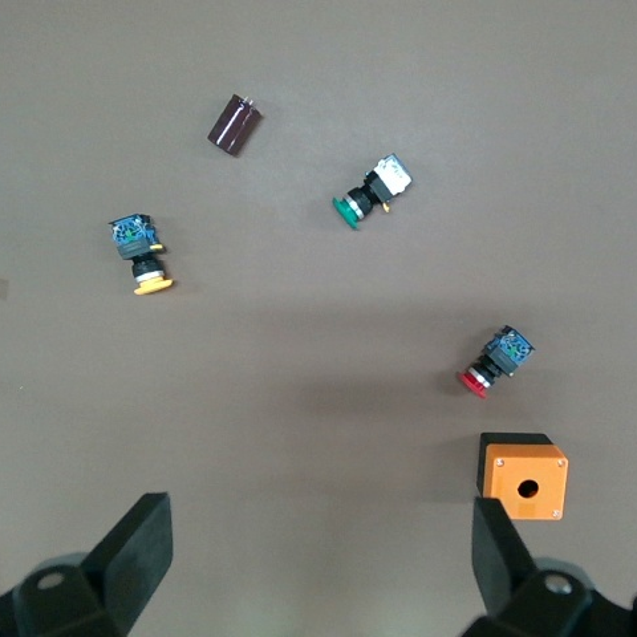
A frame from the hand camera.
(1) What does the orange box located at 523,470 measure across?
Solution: Width-wise, the orange box located at 523,470 comes in at 9.0cm.
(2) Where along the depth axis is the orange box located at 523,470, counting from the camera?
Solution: In this image, the depth of the orange box located at 523,470 is roughly 53.0cm.
